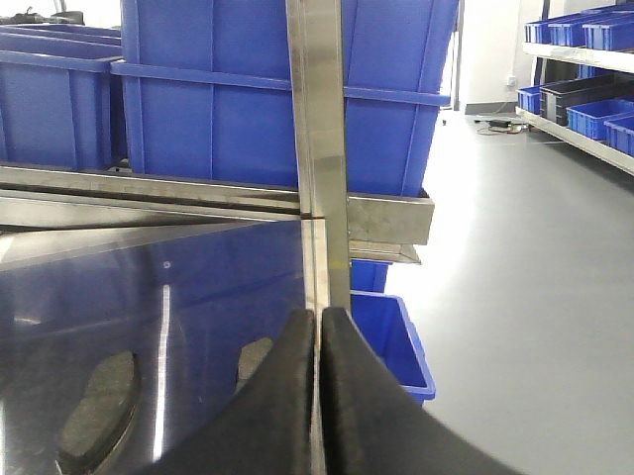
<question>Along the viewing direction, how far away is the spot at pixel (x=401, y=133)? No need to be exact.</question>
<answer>733 mm.</answer>
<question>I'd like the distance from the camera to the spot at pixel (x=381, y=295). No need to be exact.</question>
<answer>1325 mm.</answer>
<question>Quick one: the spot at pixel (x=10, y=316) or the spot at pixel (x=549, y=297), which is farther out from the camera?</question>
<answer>The spot at pixel (x=549, y=297).</answer>
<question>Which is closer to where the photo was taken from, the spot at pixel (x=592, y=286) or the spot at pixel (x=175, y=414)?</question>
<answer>The spot at pixel (x=175, y=414).</answer>
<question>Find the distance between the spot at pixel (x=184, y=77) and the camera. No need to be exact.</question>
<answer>678 mm.</answer>
